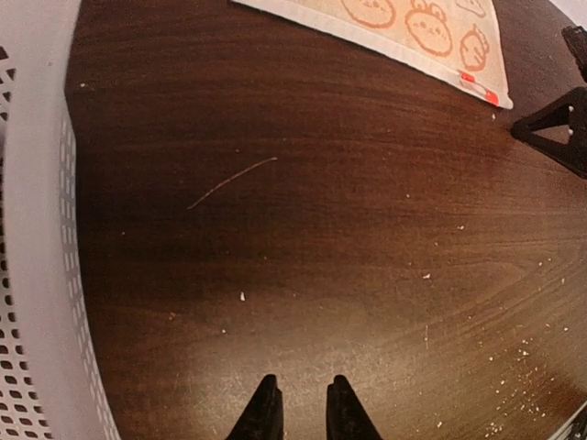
I'd like the distance from the camera to point (165, 313).
a. 7.5 centimetres b. 14.7 centimetres c. 3.9 centimetres d. 2.0 centimetres
Answer: b.
Please tell me the depth of point (175, 77) as seen from the camera.
a. 6.9 centimetres b. 15.0 centimetres
Answer: b.
Where along the depth axis is point (152, 204), counting from the camera?
a. 9.0 centimetres b. 14.6 centimetres
Answer: b.
If I drew a straight line from point (175, 77) to point (149, 114), how long would it be?
a. 0.6 centimetres b. 2.6 centimetres c. 1.2 centimetres d. 0.3 centimetres
Answer: b.
If I'm looking through this camera, how far away is point (67, 49)?
a. 12.8 centimetres b. 20.5 centimetres c. 32.7 centimetres
Answer: a.
